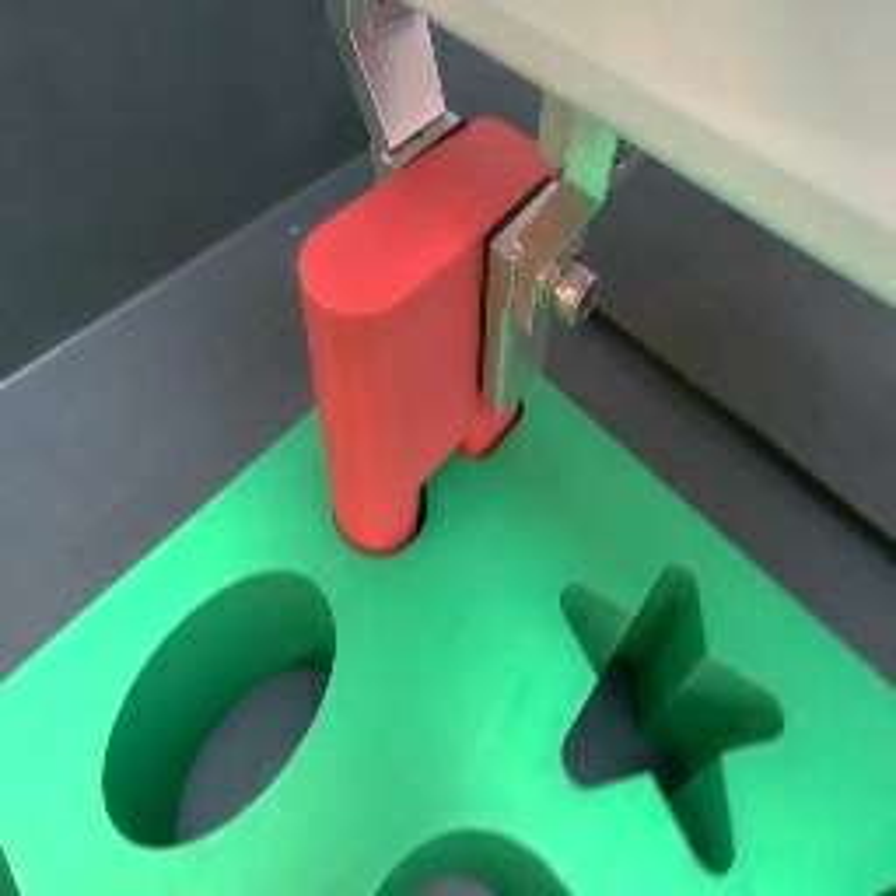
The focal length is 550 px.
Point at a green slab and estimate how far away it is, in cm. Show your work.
Position in the image: (463, 659)
Edge pixels: (57, 638), (834, 638)
Span in pixels = 834 - 57 = 777 px
Physical span ≈ 19.8 cm
Depth = focal length × physical span / span in pixels = 550 × 19.8 / 777 = 14.0 cm
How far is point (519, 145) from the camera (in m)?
0.12
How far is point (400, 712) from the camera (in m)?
0.13
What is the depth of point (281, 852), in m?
0.11
